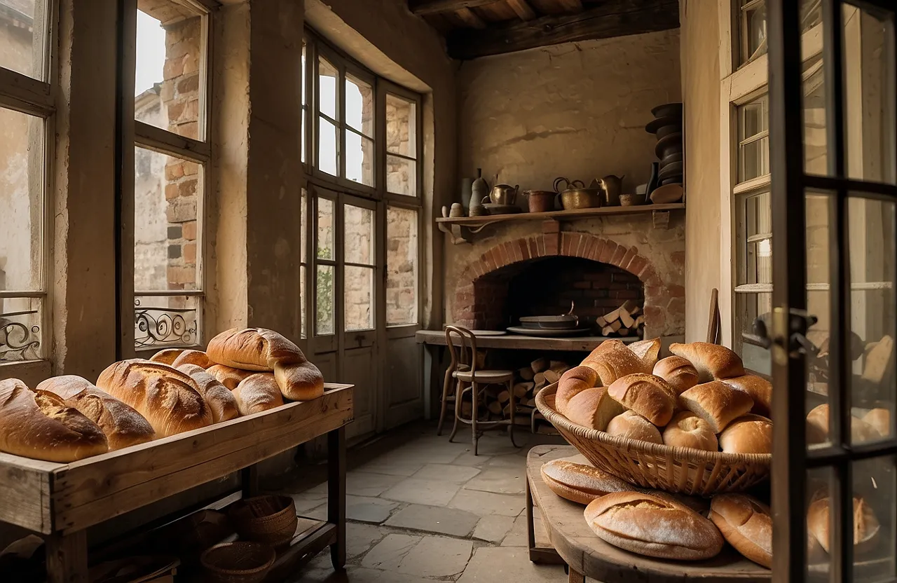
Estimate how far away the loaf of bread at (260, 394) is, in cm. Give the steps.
Endpoints: (236, 401), (278, 385)
True span ≈ 16.2 cm
Span in pixels = √((278 - 236)² + (401 - 385)²) = 45 px
Focal length ≈ 570 px
Depth = focal length · true span / span in pixels = 570 · 16.2 / 45 = 205.2 cm
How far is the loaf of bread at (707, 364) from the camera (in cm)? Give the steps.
Endpoints: (669, 347), (745, 373)
True span ≈ 23.5 cm
Span in pixels = √((745 - 669)² + (373 - 347)²) = 80 px
Depth = focal length · true span / span in pixels = 570 · 23.5 / 80 = 167.4 cm
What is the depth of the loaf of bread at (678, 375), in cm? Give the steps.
Endpoints: (660, 359), (692, 386)
True span ≈ 11.8 cm
Span in pixels = √((692 - 660)² + (386 - 359)²) = 42 px
Depth = focal length · true span / span in pixels = 570 · 11.8 / 42 = 160.1 cm
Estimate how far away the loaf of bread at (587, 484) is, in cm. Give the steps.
Endpoints: (546, 462), (632, 490)
True span ≈ 23.3 cm
Span in pixels = √((632 - 546)² + (490 - 462)²) = 90 px
Depth = focal length · true span / span in pixels = 570 · 23.3 / 90 = 147.6 cm
